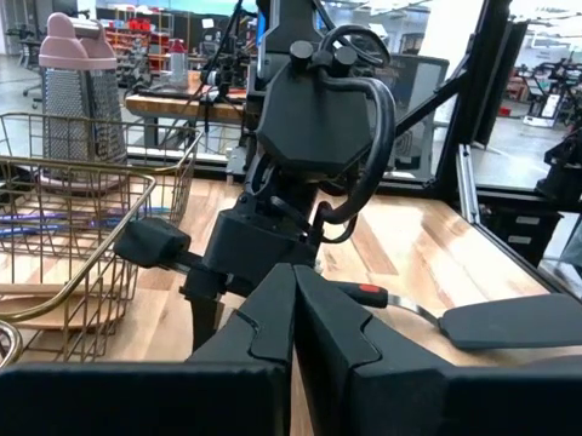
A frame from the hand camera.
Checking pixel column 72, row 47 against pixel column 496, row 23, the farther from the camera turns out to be pixel column 496, row 23.
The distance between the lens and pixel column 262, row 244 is 23 centimetres.
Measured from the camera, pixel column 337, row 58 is 23 centimetres away.
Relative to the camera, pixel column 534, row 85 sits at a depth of 401 centimetres.
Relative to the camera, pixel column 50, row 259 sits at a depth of 44 centimetres.
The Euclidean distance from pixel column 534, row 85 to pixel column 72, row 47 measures 450 centimetres.
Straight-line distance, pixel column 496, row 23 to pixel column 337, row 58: 65 centimetres.
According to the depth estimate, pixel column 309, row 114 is 22 centimetres from the camera.
